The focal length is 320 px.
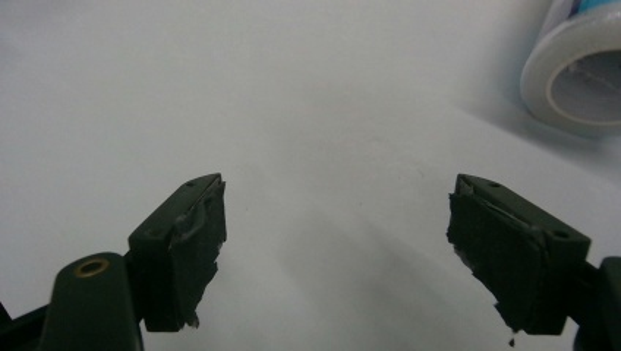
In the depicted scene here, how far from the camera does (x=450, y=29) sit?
19.6cm

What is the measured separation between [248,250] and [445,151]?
103mm

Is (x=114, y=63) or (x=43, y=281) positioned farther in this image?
(x=114, y=63)

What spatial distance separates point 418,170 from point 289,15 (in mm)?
133

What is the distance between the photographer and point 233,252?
135mm

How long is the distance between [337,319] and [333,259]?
23 millimetres

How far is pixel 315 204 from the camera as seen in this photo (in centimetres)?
14.4

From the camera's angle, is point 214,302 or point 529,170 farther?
point 529,170

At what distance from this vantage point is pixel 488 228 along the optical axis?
0.261 ft

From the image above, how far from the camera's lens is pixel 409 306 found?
12.3cm

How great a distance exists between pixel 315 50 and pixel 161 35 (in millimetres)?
99

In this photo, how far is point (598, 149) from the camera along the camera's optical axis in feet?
0.50

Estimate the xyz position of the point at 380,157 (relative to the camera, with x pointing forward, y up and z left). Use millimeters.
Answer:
(153, 9, -34)

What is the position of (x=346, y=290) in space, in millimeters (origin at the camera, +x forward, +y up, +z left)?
(127, -46, -14)

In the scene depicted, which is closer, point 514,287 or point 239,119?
point 514,287

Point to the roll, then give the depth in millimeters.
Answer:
(579, 69), 150 millimeters

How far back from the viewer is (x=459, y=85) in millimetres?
173

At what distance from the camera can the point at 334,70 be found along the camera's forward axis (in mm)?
181
